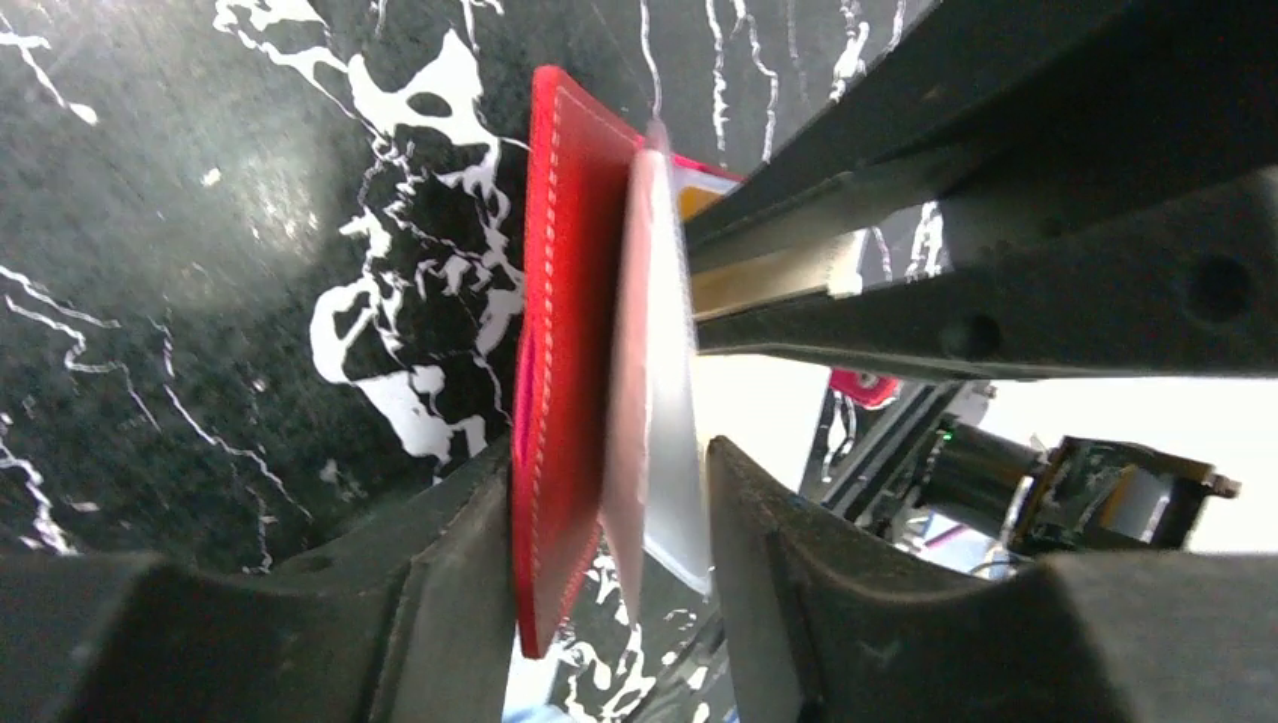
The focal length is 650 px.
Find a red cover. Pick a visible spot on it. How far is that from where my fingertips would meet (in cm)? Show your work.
Where the fingertips would meet: pixel (616, 445), depth ≈ 14.9 cm
Red cover: pixel (583, 143), depth ≈ 11.5 cm
Ahead = object depth - fingertip depth = 11.5 - 14.9 = -3.4 cm
Right of the fingertips ≈ -0.5 cm
Down from the fingertips ≈ -5.7 cm
Distance = √(ahead² + right² + down²) = √((-3.4)² + (-0.5)² + (-5.7)²) = 6.7 cm
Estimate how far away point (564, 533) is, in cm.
12.9
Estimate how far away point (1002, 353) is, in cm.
9.8
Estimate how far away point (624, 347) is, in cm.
12.4
